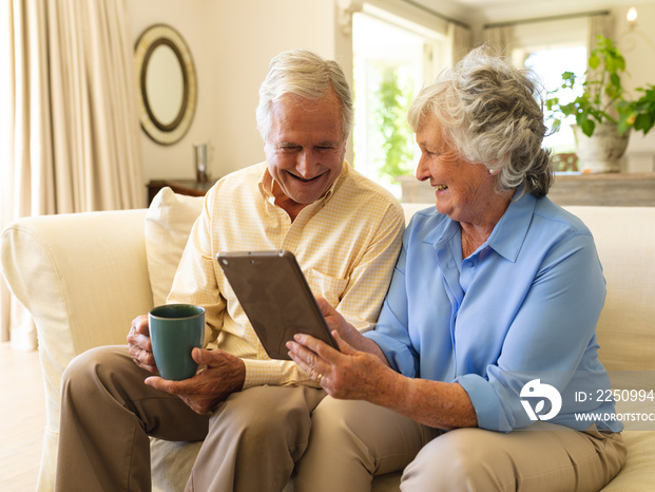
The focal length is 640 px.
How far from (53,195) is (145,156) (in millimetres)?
890

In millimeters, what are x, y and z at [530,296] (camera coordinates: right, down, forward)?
(365, 90, 1154)

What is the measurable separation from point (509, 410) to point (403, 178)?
2520 millimetres

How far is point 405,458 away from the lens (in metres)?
1.25

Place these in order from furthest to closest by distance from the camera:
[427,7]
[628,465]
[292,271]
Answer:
[427,7]
[628,465]
[292,271]

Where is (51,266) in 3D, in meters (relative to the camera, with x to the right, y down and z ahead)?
(-0.68, 0.05, 1.59)

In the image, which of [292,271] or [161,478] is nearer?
[292,271]

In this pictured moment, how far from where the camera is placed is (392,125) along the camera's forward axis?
25.6 feet

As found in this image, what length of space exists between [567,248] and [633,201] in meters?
2.35

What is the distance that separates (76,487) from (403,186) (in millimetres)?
2612

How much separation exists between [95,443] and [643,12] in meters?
7.09

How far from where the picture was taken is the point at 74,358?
59.3 inches

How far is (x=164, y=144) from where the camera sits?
15.3 feet

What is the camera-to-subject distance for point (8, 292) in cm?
373

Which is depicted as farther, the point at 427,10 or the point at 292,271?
the point at 427,10

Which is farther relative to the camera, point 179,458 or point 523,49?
point 523,49

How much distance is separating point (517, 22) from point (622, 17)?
110cm

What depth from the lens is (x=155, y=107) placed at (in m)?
4.57

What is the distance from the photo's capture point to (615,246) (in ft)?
5.11

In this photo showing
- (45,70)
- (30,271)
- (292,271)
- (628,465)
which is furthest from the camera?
(45,70)

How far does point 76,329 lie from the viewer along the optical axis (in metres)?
1.61

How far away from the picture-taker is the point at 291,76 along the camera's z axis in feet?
4.63

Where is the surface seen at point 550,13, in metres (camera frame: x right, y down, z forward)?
(2.46, -2.57, 7.06)
